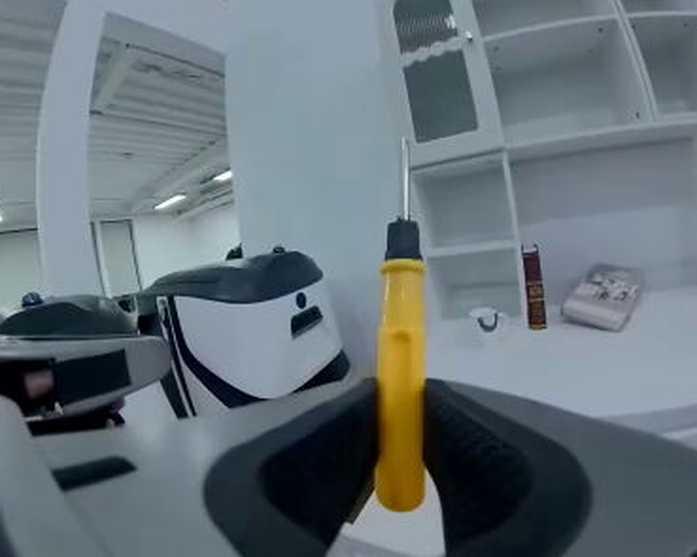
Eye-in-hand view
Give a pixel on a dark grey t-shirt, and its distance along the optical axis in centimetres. no dark grey t-shirt in view
I'd like the distance from the camera to the spot at column 365, row 427. approx. 10.4 cm
Checking: how far is the spot at column 403, row 250 from my camera right now? approx. 11.8 cm
